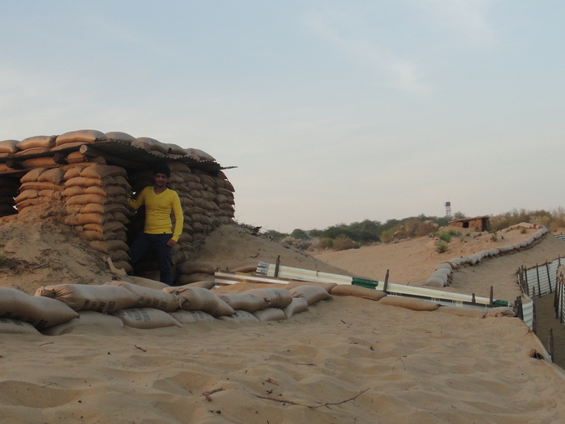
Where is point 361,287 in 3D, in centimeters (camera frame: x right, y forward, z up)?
(99, 690, -95)

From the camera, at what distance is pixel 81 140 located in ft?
23.5

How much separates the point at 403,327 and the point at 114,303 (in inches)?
114

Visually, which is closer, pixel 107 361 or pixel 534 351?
pixel 107 361

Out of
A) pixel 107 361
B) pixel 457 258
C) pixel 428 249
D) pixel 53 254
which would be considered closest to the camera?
pixel 107 361

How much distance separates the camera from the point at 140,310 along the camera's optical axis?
4091 mm

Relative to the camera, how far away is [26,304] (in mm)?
3318

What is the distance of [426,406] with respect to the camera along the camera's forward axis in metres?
2.91

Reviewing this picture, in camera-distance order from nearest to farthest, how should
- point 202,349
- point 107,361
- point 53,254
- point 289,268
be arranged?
point 107,361
point 202,349
point 53,254
point 289,268

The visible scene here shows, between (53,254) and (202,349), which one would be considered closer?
(202,349)

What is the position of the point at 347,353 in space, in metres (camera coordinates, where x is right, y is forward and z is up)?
(0.45, 3.77, -0.97)

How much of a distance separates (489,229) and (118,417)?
93.5 ft

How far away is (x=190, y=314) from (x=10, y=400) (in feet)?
7.90

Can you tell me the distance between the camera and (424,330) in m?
5.44

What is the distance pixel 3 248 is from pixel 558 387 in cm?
602

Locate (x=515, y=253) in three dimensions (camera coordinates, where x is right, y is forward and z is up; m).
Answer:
(7.93, 18.74, -1.42)

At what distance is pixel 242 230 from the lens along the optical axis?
9763mm

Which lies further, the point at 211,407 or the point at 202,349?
the point at 202,349

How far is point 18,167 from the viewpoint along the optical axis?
26.0 ft

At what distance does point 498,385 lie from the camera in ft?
11.9

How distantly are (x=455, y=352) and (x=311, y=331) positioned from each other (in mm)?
1203

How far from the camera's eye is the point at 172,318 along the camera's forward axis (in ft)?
13.9

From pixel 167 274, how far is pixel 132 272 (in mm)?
623
